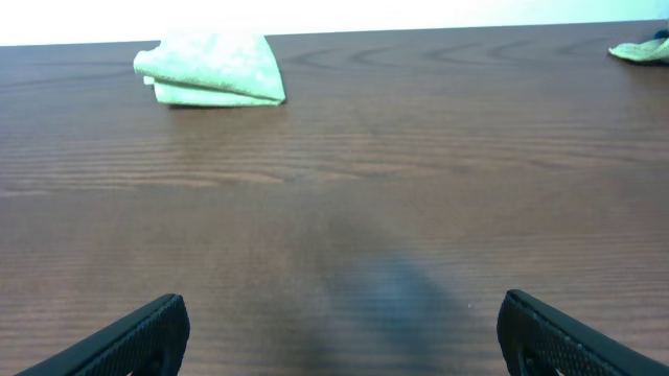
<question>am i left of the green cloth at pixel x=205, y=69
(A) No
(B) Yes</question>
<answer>A</answer>
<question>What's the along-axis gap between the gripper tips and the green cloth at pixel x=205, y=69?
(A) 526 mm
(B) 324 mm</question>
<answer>B</answer>
